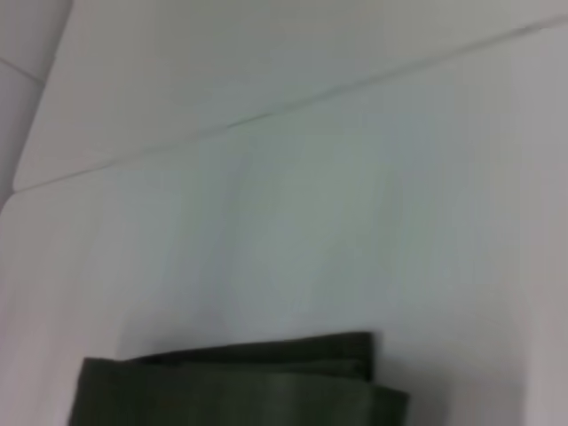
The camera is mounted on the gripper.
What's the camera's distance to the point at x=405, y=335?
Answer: about 0.300m
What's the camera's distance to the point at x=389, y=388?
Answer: about 0.267m
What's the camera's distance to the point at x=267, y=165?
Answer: about 0.436m
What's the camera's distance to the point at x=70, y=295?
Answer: about 0.569m
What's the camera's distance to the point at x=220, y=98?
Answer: about 0.519m
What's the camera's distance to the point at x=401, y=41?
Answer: about 0.391m
